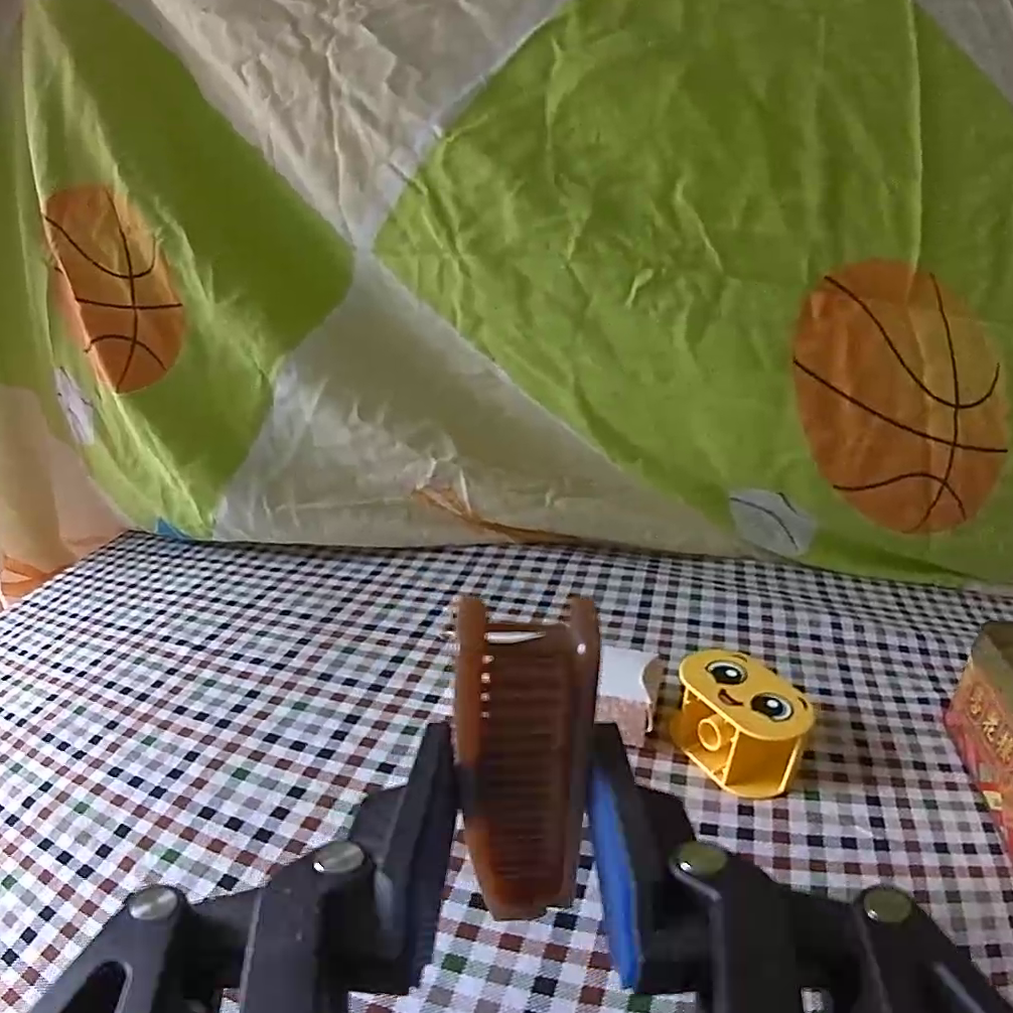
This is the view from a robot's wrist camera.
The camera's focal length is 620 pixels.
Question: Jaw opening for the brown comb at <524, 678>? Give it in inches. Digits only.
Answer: 0.9

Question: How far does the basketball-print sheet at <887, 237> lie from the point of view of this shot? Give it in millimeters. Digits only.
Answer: 248

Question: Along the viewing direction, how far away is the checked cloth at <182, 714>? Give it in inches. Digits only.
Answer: 10.1

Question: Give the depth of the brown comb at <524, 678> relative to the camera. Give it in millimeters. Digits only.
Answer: 100

